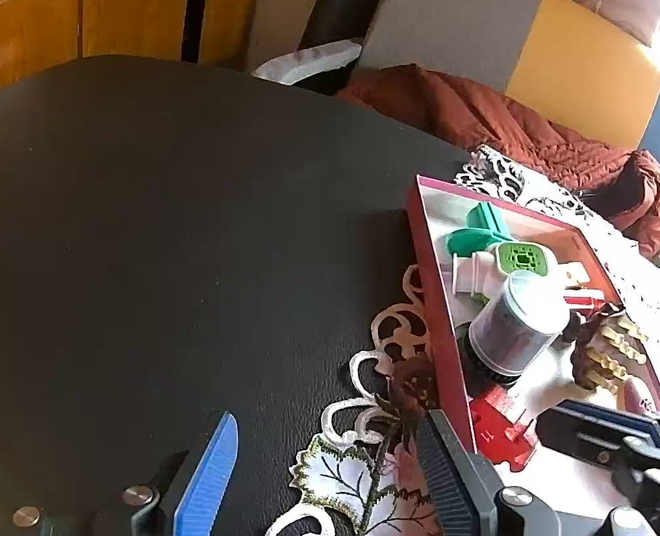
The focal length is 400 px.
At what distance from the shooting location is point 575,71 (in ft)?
2.506

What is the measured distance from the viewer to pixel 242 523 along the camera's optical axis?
14.2 centimetres

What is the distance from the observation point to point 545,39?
2.503ft

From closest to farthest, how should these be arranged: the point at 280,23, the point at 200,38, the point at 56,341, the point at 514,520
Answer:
the point at 514,520 < the point at 56,341 < the point at 200,38 < the point at 280,23

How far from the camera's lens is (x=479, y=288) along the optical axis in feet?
0.828

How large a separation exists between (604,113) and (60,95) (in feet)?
3.642

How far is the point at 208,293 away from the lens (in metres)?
0.231

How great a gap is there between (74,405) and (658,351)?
48.3 cm

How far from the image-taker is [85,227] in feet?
0.826

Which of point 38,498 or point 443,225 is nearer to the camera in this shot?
point 38,498

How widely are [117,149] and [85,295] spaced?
0.618 ft

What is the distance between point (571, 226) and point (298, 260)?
277 mm

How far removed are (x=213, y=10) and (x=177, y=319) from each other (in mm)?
1146

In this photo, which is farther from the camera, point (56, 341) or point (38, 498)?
point (56, 341)

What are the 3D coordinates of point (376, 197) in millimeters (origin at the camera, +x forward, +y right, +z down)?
(352, 41, -63)

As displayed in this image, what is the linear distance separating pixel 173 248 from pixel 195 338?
76 millimetres

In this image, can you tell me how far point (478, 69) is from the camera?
85.5cm

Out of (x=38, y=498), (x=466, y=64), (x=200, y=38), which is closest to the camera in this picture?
(x=38, y=498)

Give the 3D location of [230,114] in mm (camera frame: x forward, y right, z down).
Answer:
(422, -112, -176)

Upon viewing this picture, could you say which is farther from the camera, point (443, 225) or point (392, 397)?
point (443, 225)

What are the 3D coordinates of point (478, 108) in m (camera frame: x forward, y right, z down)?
(0.716, 0.293, -0.323)

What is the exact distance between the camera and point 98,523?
5.6 cm

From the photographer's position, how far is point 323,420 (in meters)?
0.188
